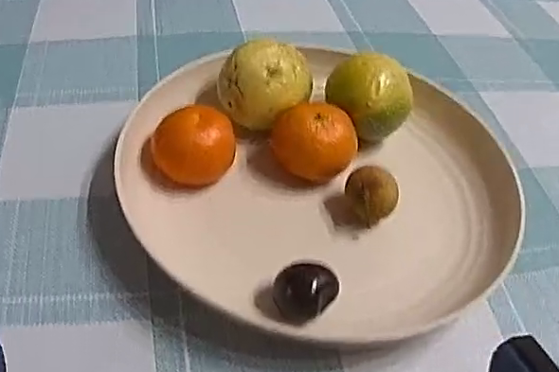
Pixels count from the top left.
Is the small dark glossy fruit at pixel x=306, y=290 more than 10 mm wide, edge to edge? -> Yes
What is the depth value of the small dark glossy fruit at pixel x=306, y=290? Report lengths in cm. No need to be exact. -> The depth of the small dark glossy fruit at pixel x=306, y=290 is 22 cm.
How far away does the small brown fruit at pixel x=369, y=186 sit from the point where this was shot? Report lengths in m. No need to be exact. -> The z-distance from the camera to the small brown fruit at pixel x=369, y=186 is 0.26 m.
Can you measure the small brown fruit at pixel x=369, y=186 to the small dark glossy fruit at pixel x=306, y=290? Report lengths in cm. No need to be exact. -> The Euclidean distance from the small brown fruit at pixel x=369, y=186 to the small dark glossy fruit at pixel x=306, y=290 measures 7 cm.
